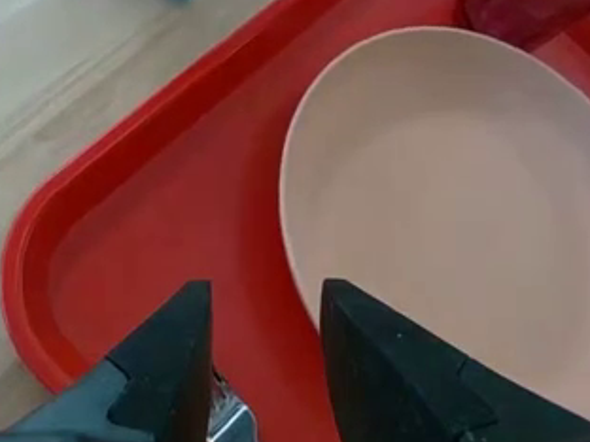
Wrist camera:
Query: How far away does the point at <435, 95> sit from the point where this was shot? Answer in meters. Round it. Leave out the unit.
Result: 0.40
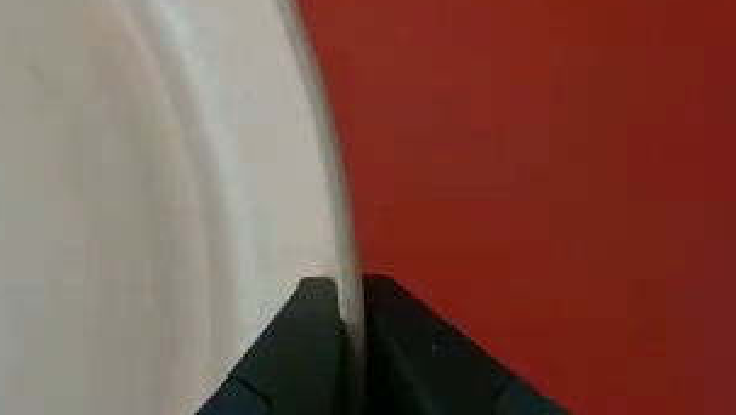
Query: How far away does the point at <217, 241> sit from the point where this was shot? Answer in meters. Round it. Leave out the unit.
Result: 0.13
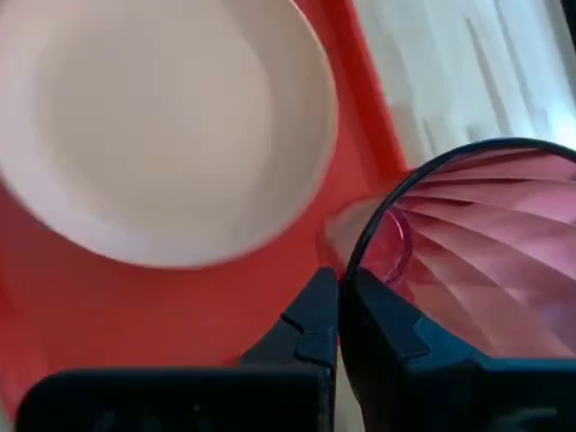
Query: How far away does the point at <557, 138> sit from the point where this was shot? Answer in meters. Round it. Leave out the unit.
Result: 0.43
